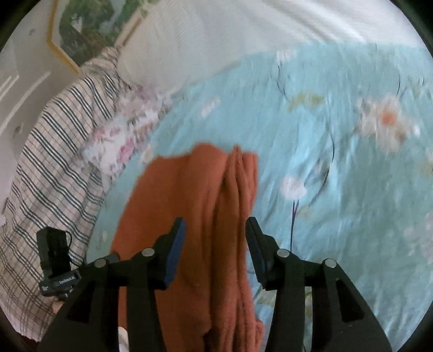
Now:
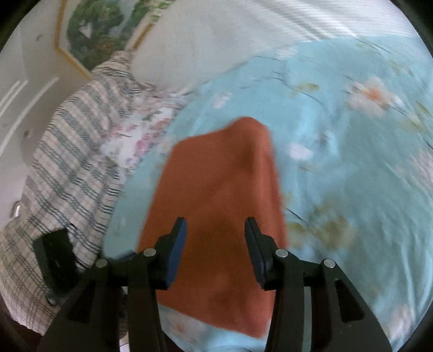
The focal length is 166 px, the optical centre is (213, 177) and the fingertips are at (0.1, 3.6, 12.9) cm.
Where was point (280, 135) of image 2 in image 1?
[270, 161]
